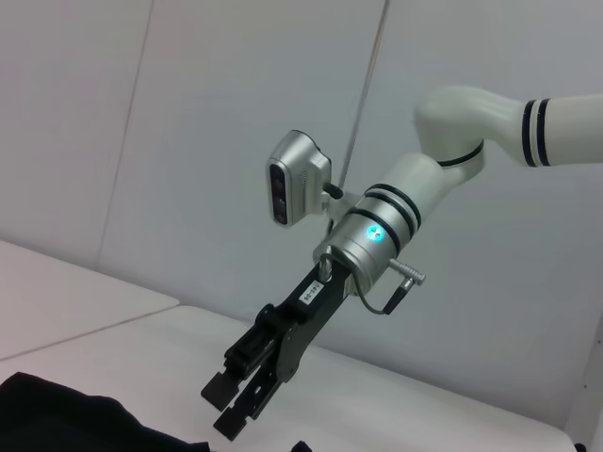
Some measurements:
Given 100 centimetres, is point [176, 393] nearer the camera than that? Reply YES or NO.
YES

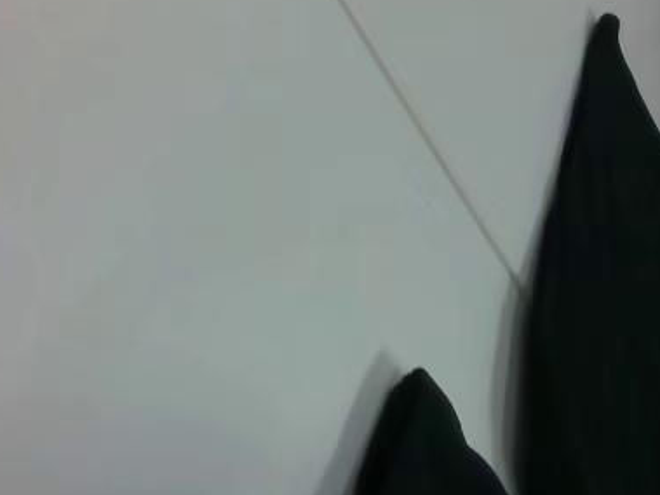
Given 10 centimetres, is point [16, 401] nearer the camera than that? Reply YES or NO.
NO

